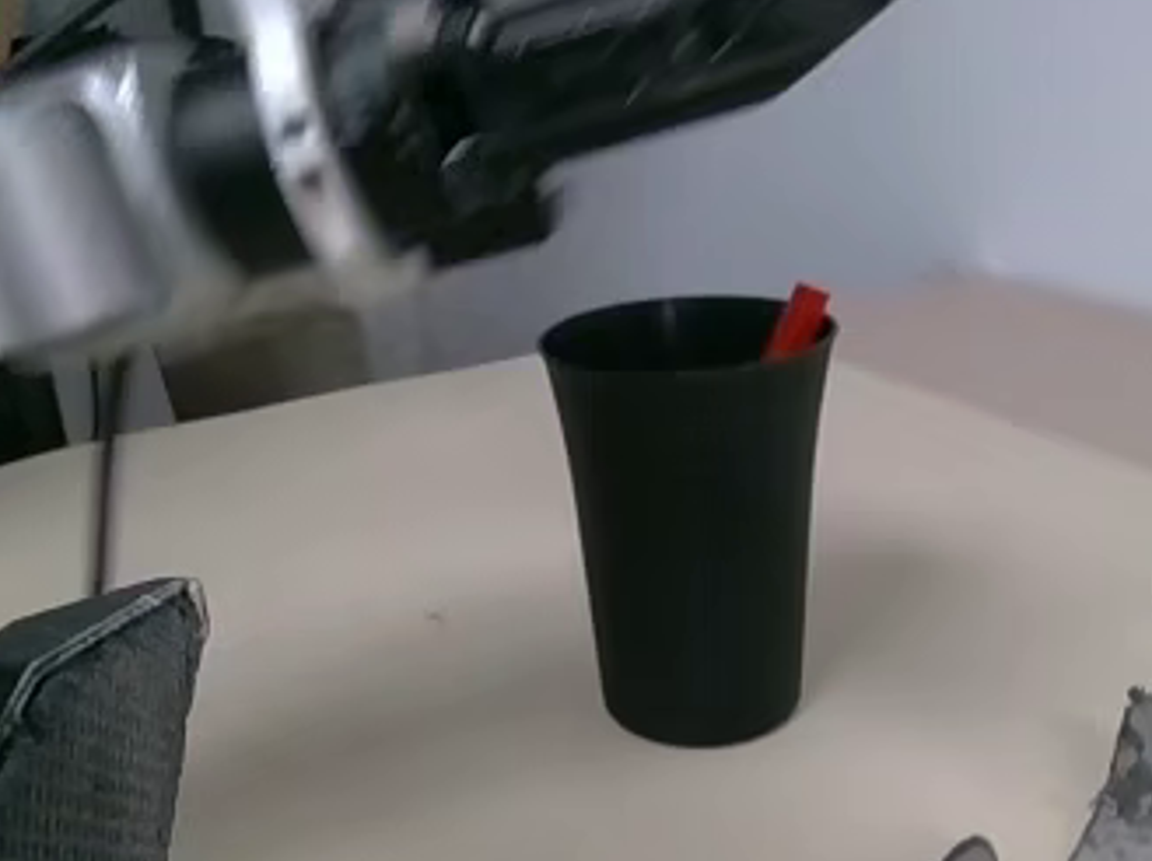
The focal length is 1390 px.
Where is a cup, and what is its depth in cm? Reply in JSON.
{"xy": [716, 624], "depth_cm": 38.2}
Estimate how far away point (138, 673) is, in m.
0.087
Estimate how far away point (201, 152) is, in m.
0.282
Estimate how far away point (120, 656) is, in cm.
8.4
